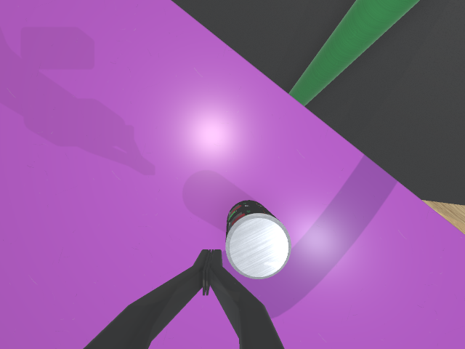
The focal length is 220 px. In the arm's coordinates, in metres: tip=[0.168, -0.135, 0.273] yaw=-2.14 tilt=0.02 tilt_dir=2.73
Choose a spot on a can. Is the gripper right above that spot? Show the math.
Can: pixel (256, 241)
Where the gripper would land: (220, 214)
Gap right in the picture: about 0.040 m
Gap up in the picture: about -0.004 m
Picture right, in the arm's axes = (cos(yaw), sin(yaw)) = (cos(-2.14), sin(-2.14)) = (-0.539, -0.842)
Picture up, in the arm's axes = (-sin(yaw), cos(yaw)) = (0.842, -0.539)
Move = gap right * picture right + gap up * picture up = 0.040 * (-0.539, -0.842) + (-0.004) * (0.842, -0.539) = (-0.025, -0.032) m
New position = tip + move = (0.168, -0.135) + (-0.025, -0.032) = (0.143, -0.167) m
Length of the move = sqrt((-0.025)^2 + (-0.032)^2) = 0.041 m
Lined up (within 0.02 m)? 0.041 >= 0.02, so no
